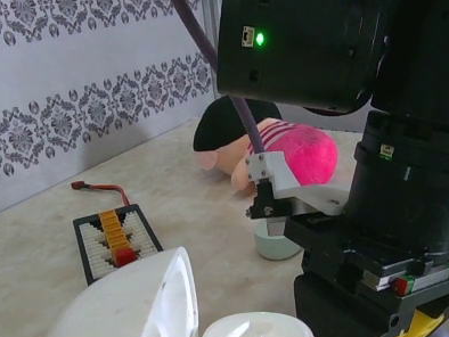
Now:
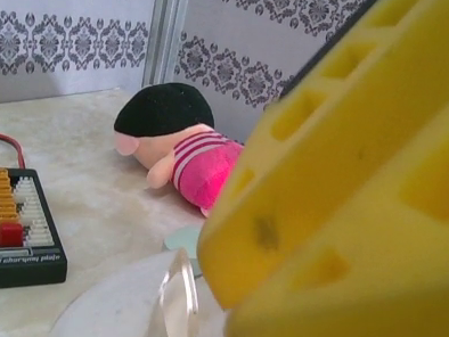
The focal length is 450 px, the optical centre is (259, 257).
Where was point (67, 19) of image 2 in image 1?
[136, 73]
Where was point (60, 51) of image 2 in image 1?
[139, 102]
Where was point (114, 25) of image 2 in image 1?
[176, 63]
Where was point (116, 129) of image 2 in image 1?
[196, 149]
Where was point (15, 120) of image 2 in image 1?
[117, 171]
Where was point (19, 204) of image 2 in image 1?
[129, 234]
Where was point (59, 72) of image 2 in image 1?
[143, 120]
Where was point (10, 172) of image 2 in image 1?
[117, 211]
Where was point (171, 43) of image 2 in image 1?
hidden
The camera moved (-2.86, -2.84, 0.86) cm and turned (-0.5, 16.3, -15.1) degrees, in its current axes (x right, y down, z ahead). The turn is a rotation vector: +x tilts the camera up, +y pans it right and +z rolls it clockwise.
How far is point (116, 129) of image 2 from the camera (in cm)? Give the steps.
Same point in image 1: (196, 149)
Lens distortion: small
Corrected for the turn = (196, 149) rotated by (0.5, -16.3, 15.1) degrees = (92, 105)
Parallax in x = 92 - 116 = -24 px
Pixels from centre = 92 - 259 = -167 px
Depth = (focal length * move right - pixels from centre * move ahead) / parallax = (450 * (-2.86) - (-167) * 0.86) / (-24) = (-1287 - (-143.62)) / (-24) = -1143.38 / (-24) = 47.6 cm
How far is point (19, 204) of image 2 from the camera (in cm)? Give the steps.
Same point in image 1: (129, 234)
Lens distortion: small
Corrected for the turn = (129, 234) rotated by (0.5, -16.3, 15.1) degrees = (-12, 171)
Parallax in y = 171 - 204 = -33 px
Pixels from centre = 171 - 257 = -86 px
Depth = (focal length * move down - pixels from centre * move ahead) / parallax = (450 * (-2.84) - (-86) * 0.86) / (-33) = (-1278 - (-73.96)) / (-33) = -1204.04 / (-33) = 36.5 cm
